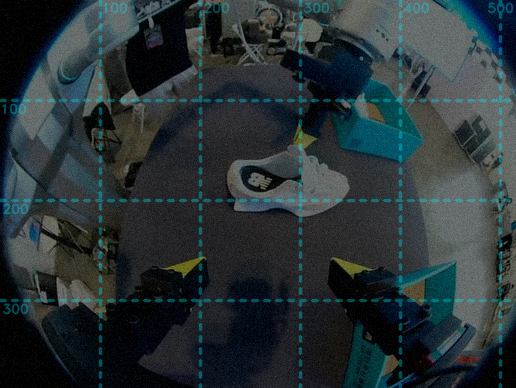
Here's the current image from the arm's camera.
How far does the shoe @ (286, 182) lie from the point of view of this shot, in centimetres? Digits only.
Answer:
31.0
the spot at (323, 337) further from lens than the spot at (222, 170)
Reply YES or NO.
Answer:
NO
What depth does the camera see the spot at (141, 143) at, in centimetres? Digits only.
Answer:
141.1
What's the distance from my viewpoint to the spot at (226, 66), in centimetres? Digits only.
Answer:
70.8
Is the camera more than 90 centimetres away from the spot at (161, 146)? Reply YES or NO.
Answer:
NO
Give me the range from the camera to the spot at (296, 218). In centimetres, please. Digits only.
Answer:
39.7
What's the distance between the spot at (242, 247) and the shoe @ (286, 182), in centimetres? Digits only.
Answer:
17.3
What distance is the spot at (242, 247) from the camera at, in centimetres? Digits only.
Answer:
36.3
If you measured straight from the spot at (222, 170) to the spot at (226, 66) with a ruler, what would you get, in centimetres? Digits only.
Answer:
71.5
